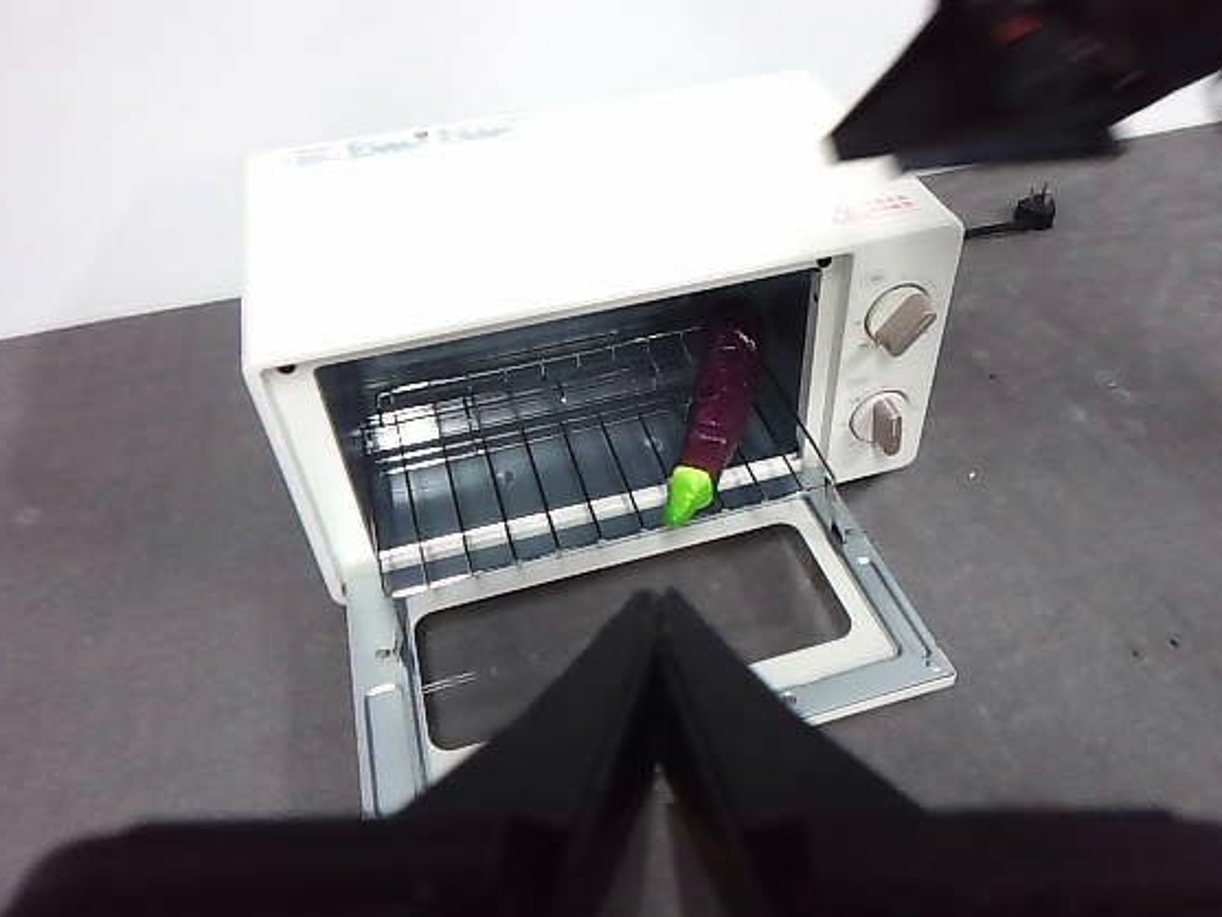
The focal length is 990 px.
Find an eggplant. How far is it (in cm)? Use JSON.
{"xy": [729, 371], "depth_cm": 55.2}
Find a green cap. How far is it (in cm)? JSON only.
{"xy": [689, 485], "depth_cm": 52.1}
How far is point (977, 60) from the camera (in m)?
0.368
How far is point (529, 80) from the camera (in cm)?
79.4
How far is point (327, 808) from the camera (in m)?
0.505
